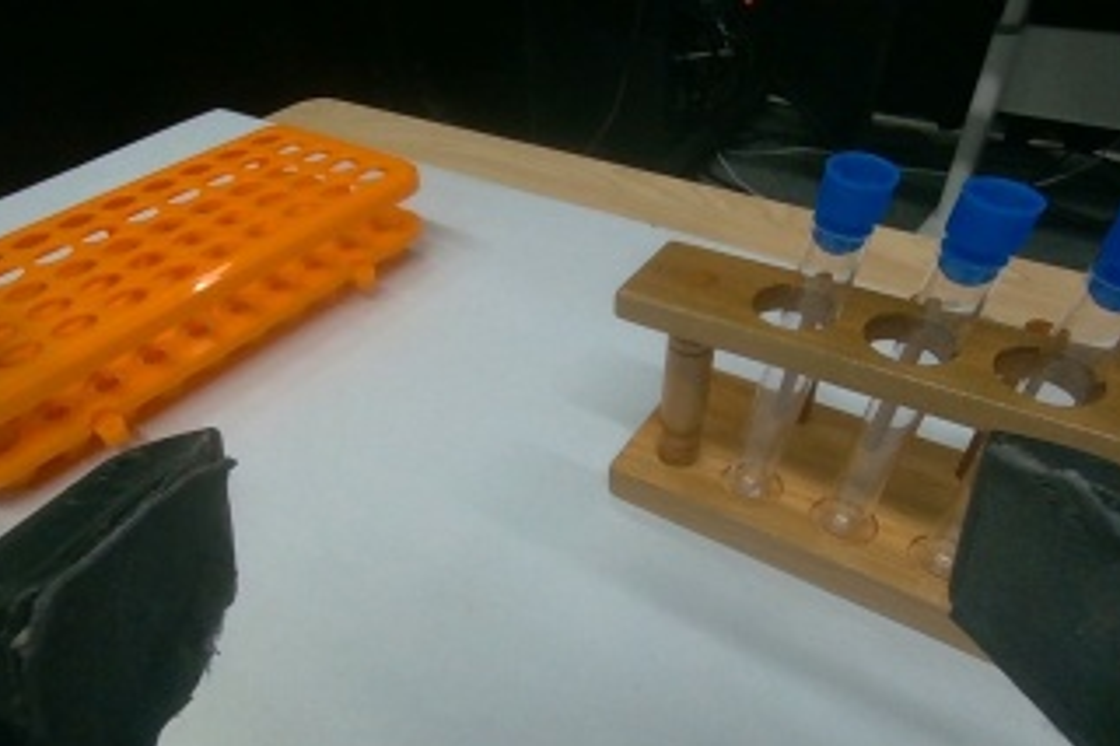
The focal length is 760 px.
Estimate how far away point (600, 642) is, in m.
0.228
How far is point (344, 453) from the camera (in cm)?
29.8
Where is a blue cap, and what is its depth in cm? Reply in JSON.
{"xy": [1002, 204], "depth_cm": 15.7}
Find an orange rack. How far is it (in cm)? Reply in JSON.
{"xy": [110, 302], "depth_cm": 30.8}
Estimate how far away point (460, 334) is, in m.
0.352
